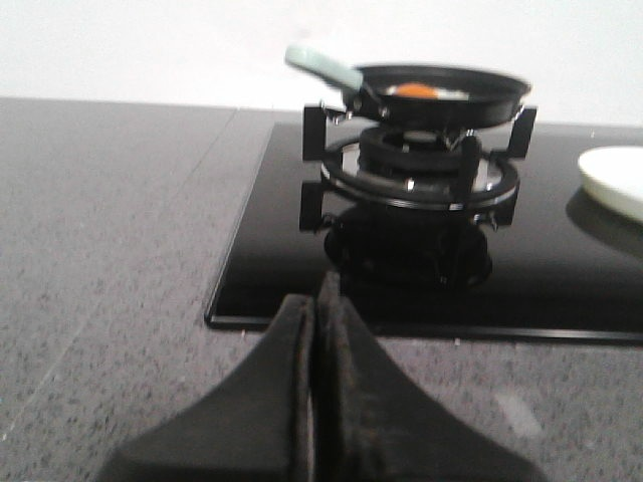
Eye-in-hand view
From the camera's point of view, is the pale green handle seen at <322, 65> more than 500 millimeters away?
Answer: no
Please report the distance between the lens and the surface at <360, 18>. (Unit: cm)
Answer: 65.8
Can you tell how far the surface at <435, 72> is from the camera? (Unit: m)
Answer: 0.497
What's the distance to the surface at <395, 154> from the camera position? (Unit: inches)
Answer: 16.2
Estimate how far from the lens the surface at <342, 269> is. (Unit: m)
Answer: 0.299
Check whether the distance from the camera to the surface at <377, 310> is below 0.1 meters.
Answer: no
